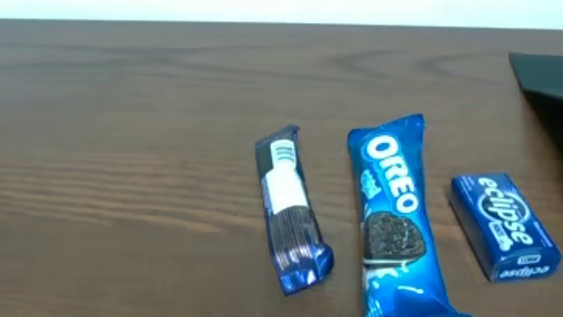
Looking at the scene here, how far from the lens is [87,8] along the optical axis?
2.143 feet

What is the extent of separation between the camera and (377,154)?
0.332 m

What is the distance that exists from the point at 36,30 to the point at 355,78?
398 mm

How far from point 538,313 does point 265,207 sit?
17.1cm

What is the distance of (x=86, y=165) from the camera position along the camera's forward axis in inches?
15.73

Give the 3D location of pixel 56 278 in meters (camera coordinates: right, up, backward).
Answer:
(-0.138, -0.074, -0.307)

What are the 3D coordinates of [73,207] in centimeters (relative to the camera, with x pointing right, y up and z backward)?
(-14.8, -3.5, -36.0)

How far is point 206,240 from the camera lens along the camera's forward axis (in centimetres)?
32.9

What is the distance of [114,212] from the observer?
35.4 cm

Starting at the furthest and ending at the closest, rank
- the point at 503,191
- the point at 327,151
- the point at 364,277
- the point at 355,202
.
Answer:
the point at 327,151
the point at 355,202
the point at 503,191
the point at 364,277

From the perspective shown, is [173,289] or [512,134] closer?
[173,289]

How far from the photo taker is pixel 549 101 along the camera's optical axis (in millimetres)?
451

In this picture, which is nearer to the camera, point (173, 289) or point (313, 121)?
point (173, 289)

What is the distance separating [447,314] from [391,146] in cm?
12.8

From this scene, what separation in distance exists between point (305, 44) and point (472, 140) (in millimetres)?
229

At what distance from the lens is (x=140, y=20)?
63.8 centimetres

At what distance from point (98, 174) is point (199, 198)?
0.287ft

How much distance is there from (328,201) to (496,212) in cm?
11.0

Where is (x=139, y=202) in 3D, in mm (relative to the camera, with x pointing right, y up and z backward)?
(-101, -32, -361)

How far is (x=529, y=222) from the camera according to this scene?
0.972ft

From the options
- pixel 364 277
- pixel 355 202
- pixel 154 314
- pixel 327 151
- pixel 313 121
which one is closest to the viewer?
pixel 364 277

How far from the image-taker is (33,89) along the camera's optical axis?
50.5 centimetres

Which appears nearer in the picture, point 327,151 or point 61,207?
point 61,207
